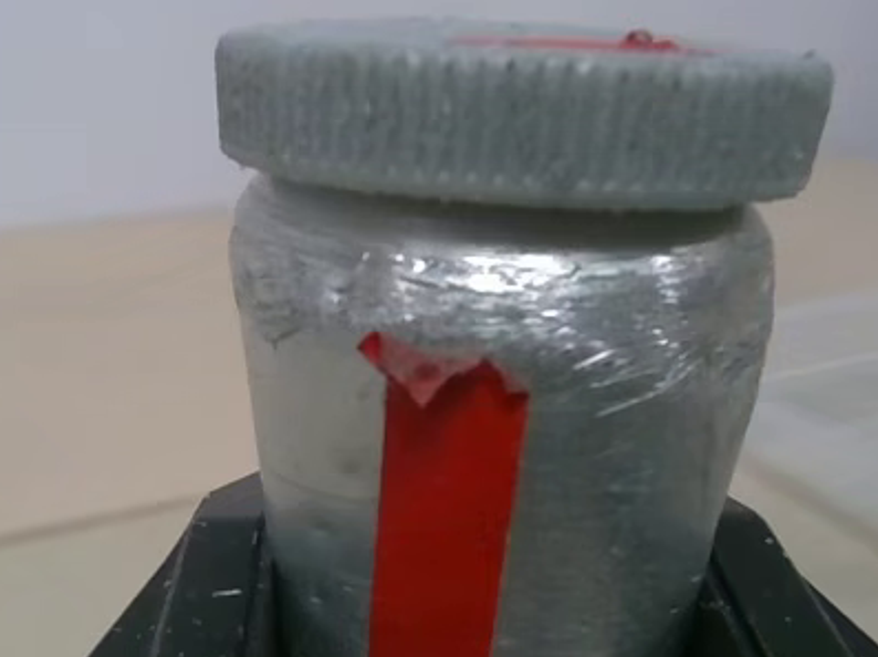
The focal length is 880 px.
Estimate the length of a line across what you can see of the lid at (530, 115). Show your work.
Physical span ≈ 4.2 cm
Edge pixels: (217, 100), (820, 130)
Apparent span = √((820 − 217)² + (130 − 100)²) = 604 px
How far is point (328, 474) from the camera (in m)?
0.065
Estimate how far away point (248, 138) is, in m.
0.062
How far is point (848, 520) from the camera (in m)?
0.258
